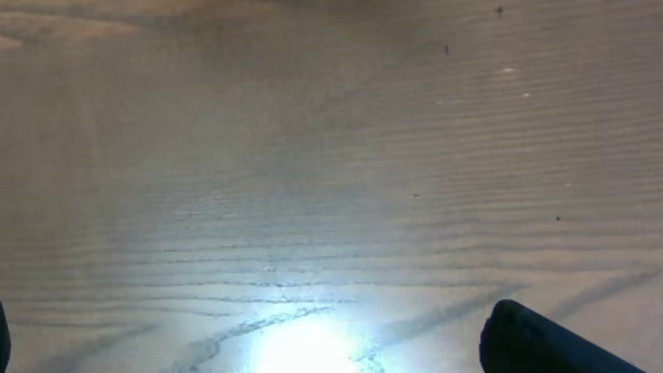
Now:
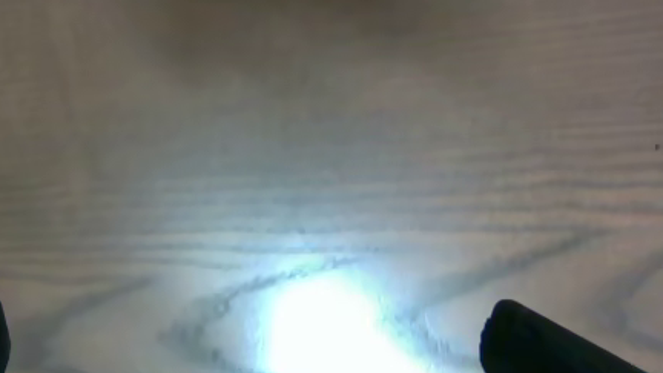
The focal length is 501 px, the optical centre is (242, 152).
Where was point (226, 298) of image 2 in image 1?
[217, 341]
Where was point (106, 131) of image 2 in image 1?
[121, 201]
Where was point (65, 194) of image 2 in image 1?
[85, 253]
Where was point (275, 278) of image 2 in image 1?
[257, 324]
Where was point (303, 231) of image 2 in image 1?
[280, 284]
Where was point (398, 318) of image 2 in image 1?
[359, 357]
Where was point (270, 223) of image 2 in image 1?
[254, 278]
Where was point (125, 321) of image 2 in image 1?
[131, 361]
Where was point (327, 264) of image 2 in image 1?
[300, 313]
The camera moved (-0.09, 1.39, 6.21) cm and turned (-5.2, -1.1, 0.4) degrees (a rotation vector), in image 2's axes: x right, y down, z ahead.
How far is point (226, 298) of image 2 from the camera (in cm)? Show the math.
Same point in image 1: (217, 341)
Lens distortion: small
With the camera's turn undone = (217, 341) rotated by (5.2, 1.1, -0.4) degrees = (228, 291)
Disparity in y = 291 - 298 = -7 px, too small to triangulate
Estimated depth ≈ 26.0 cm
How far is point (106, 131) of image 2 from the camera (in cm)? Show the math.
Same point in image 1: (121, 201)
Lens distortion: small
With the camera's turn undone = (121, 201) rotated by (5.2, 1.1, -0.4) degrees = (132, 156)
Disparity in x = 132 - 106 = 26 px
Pixels from centre = 132 - 242 = -110 px
Depth = (focal length · move right - pixels from centre · move ahead) / disparity = (501 · (-0.09) - (-110) · 6.21) / 26 = (-45.09 - (-683.1)) / 26 = 638.01 / 26 = 24.5 cm
